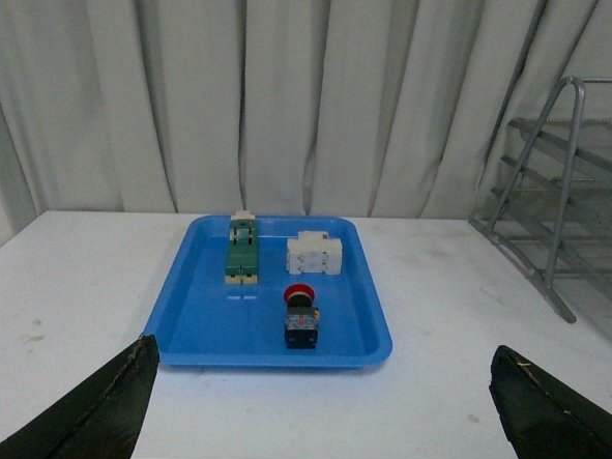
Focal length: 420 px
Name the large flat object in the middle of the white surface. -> a blue tray
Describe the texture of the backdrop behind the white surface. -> It is pale grey with soft vertical folds, like a curtain.
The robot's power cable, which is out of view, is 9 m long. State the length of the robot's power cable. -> 9 m
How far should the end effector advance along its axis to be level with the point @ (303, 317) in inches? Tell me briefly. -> 11.0in from the fingertips.
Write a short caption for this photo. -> Three small objects on a blue tray
